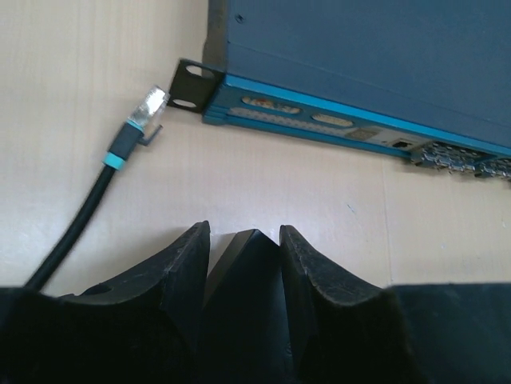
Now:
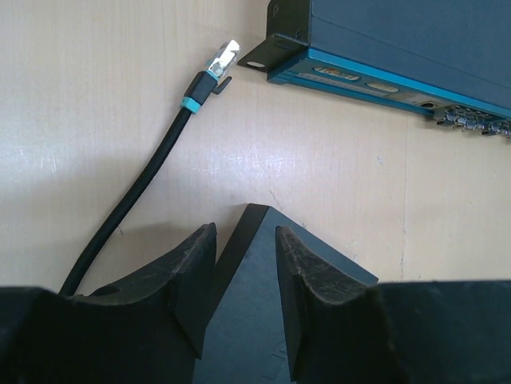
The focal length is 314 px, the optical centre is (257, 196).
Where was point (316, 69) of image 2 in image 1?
[244, 100]
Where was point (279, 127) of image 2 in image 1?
[217, 172]
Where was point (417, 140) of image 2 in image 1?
[397, 185]
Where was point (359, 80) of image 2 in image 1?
[301, 113]
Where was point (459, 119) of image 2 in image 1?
[441, 159]
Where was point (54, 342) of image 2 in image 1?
on the gripper
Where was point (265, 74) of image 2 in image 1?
[199, 115]
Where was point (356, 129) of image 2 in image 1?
[317, 173]
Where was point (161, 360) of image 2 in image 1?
on the gripper
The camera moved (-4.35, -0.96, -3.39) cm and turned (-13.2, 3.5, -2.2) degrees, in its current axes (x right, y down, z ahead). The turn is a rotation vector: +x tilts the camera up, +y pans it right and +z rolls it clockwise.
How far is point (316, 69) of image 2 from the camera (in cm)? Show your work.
Match in image 1: (244, 100)
Lens distortion: small
Corrected for the turn = (244, 100) rotated by (13.2, -3.5, 2.2) degrees = (228, 12)
Disparity in x = 228 - 316 = -88 px
Pixels from centre = 228 - 257 = -29 px
Depth = (focal length * move right - pixels from centre * move ahead) / disparity = (314 * (-4.35) - (-29) * (-3.39)) / (-88) = (-1365.9 - 98.31) / (-88) = -1464.21 / (-88) = 16.6 cm
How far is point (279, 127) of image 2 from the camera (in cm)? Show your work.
Match in image 1: (217, 172)
Lens distortion: small
Corrected for the turn = (217, 172) rotated by (13.2, -3.5, 2.2) degrees = (197, 94)
Disparity in x = 197 - 279 = -82 px
Pixels from centre = 197 - 257 = -60 px
Depth = (focal length * move right - pixels from centre * move ahead) / disparity = (314 * (-4.35) - (-60) * (-3.39)) / (-82) = (-1365.9 - 203.4) / (-82) = -1569.3 / (-82) = 19.1 cm
